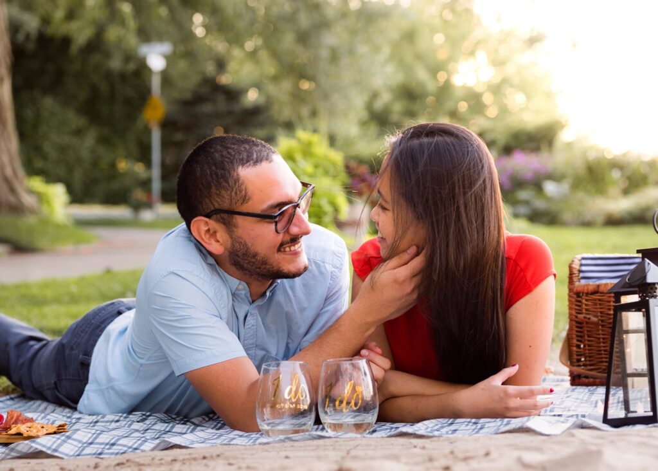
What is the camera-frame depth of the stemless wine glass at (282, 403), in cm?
212.1
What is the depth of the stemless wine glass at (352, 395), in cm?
212.9
